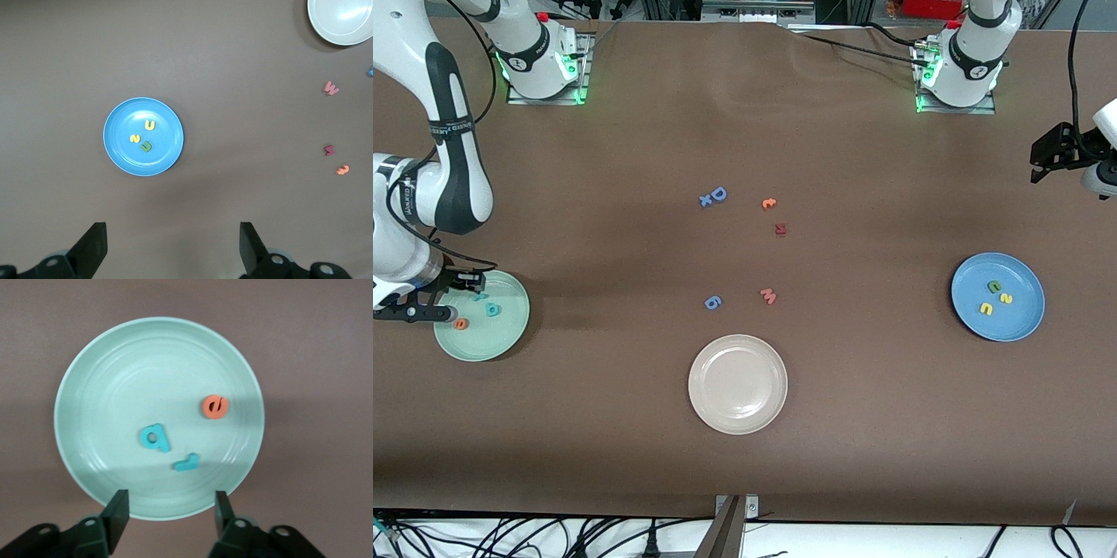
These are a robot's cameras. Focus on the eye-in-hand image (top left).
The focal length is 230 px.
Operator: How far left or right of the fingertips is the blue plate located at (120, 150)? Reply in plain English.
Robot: Centering the tool tip on the blue plate located at (120, 150) calls for a sideways translation of 164 millimeters left.
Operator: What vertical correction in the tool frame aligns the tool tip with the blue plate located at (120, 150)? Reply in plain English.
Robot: Relative to where the jaws point in the wrist view, the blue plate located at (120, 150) is 4 millimeters up.
